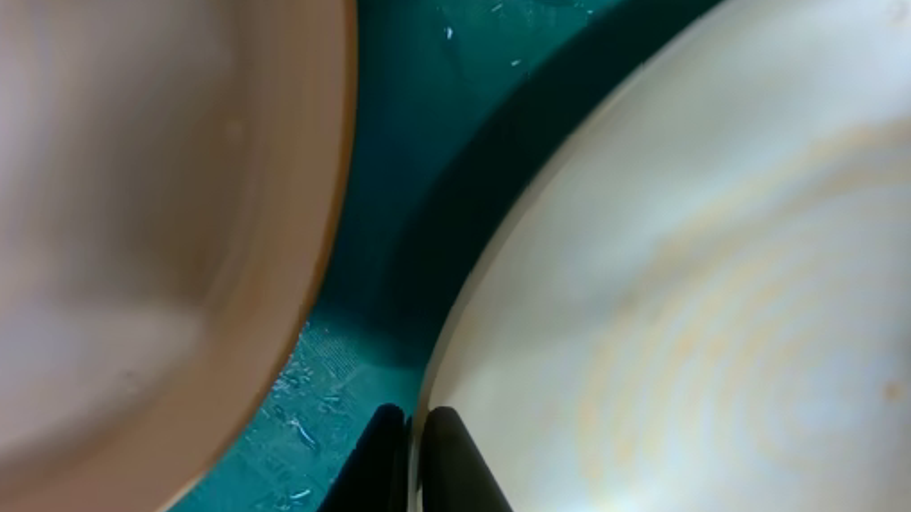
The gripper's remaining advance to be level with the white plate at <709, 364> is 1.8 centimetres.
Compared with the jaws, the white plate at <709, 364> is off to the right.
